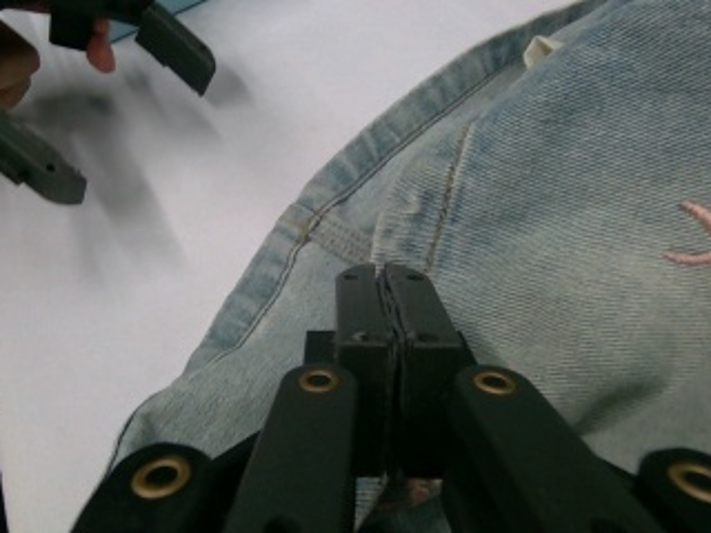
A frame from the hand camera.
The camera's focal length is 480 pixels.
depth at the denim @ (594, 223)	14 centimetres
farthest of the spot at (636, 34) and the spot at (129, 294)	the spot at (129, 294)
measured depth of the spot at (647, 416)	12 centimetres
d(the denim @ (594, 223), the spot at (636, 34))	6 centimetres
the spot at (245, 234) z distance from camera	21 centimetres
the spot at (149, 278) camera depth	20 centimetres
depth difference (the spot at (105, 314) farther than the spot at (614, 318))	7 centimetres
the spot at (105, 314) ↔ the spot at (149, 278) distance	2 centimetres
